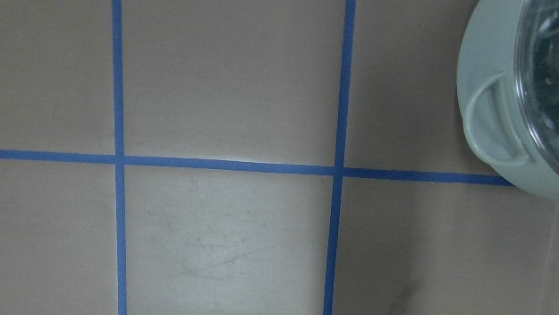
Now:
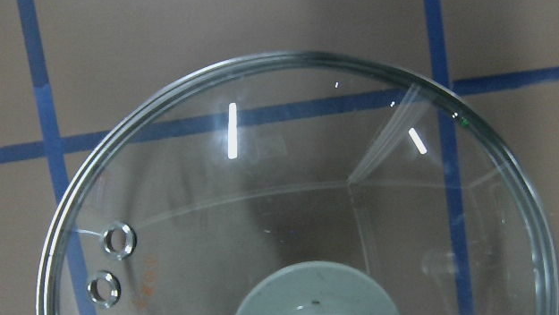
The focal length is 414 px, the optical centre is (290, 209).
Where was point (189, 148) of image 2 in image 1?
out of view
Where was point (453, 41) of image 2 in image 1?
out of view
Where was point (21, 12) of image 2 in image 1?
out of view
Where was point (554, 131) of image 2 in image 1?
out of view
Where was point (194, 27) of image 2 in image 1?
out of view
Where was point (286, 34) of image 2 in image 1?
out of view
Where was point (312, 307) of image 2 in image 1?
out of view
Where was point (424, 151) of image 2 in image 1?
out of view
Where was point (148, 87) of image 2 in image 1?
out of view
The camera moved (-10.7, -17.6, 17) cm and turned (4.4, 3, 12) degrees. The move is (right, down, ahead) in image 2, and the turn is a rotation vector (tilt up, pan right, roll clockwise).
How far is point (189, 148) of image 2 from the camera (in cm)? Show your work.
Same point in image 1: out of view, so can't triangulate
Estimated depth ≈ 25.4 cm
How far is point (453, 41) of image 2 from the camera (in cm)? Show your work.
Same point in image 1: out of view, so can't triangulate
Estimated depth ≈ 24.7 cm
